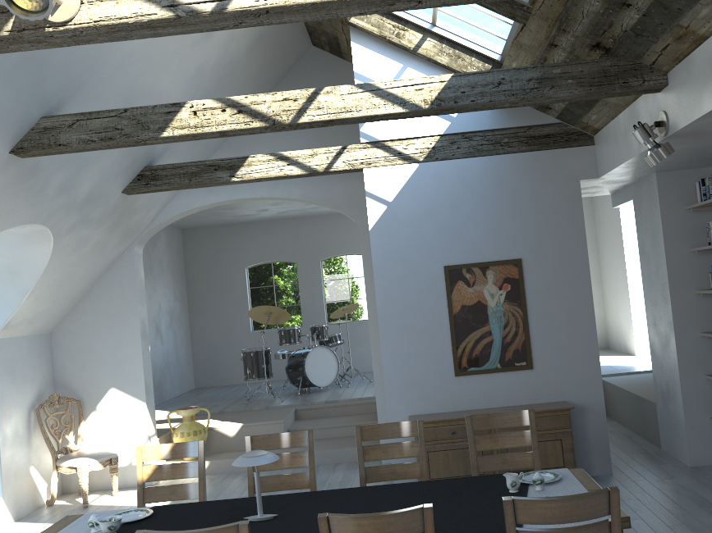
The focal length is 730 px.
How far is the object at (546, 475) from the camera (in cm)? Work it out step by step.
Edges: (520, 478), (561, 476)
Physical span ≈ 23.0 cm
Apparent span = √((561 − 520)² + (478 − 476)²) = 41 px
Depth = focal length × physical span / apparent span = 730 × 23.0 / 41 = 409.5 cm
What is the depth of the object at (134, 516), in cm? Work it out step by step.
Edges: (121, 517), (153, 510)
Physical span ≈ 18.6 cm
Apparent span = √((153 − 121)² + (517 − 510)²) = 33 px
Depth = focal length × physical span / apparent span = 730 × 18.6 / 33 = 411.5 cm
